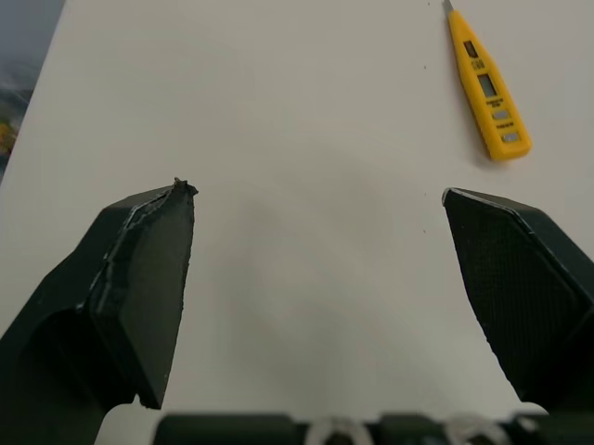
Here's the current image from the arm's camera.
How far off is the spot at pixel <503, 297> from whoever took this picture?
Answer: 7.2 cm.
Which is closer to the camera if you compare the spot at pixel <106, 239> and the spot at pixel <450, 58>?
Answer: The spot at pixel <106, 239>.
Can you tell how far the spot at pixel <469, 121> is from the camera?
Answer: 19.0 cm.
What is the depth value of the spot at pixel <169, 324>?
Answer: 7.5 cm.
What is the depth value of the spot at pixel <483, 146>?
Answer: 18.2 cm.
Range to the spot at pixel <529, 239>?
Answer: 6.5 cm.
